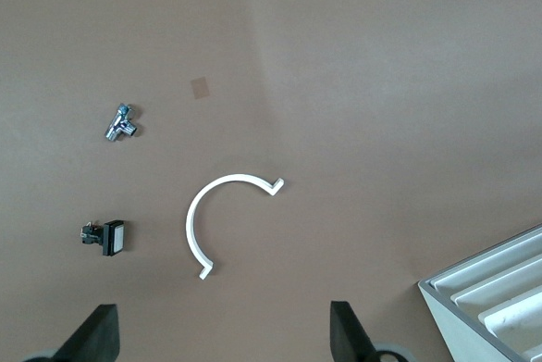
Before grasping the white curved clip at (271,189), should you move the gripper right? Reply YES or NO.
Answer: YES
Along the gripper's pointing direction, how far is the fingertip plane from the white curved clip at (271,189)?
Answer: 38.6 centimetres
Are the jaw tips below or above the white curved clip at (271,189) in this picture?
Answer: below
